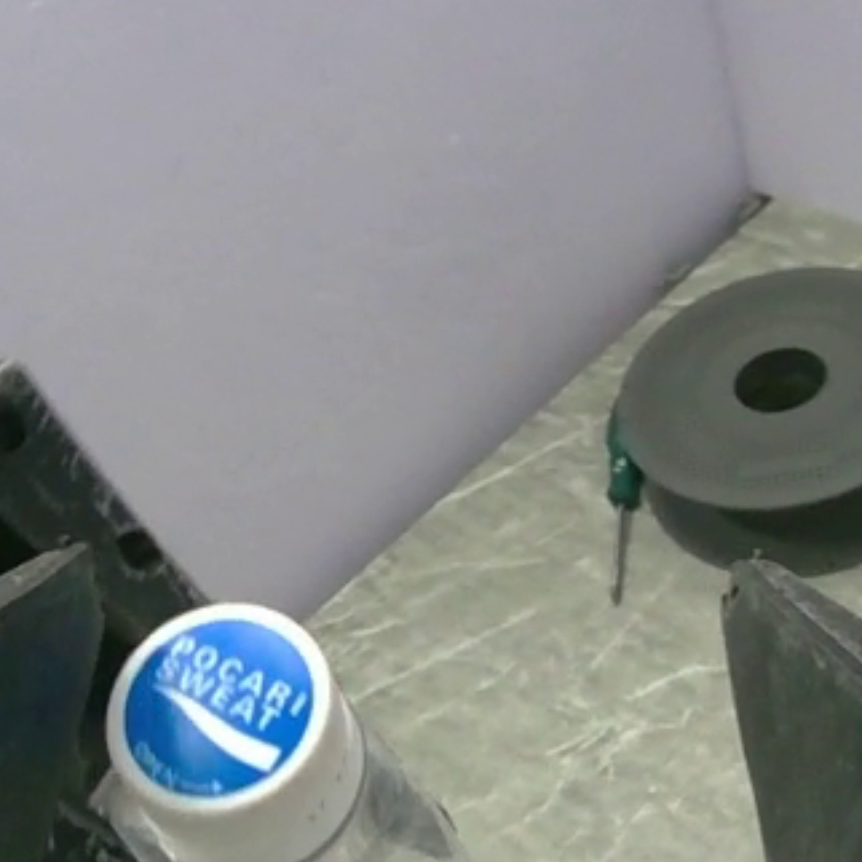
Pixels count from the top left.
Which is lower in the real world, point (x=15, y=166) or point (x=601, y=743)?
point (x=601, y=743)
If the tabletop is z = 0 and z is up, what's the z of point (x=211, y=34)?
346 mm
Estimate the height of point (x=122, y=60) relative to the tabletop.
362 mm
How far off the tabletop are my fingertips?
453 mm
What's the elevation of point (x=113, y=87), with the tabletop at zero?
353 mm
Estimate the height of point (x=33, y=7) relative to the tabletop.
408 mm
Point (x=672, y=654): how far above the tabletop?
0 mm
